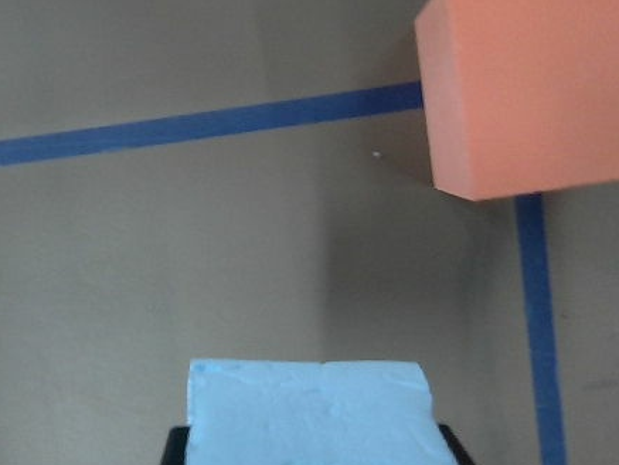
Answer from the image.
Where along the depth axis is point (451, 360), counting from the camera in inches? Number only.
10.2
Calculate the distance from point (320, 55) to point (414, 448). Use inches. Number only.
6.3
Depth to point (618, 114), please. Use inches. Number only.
7.4
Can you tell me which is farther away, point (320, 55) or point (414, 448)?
point (320, 55)
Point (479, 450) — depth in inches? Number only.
10.4
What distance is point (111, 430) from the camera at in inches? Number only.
10.4
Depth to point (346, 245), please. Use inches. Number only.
10.0
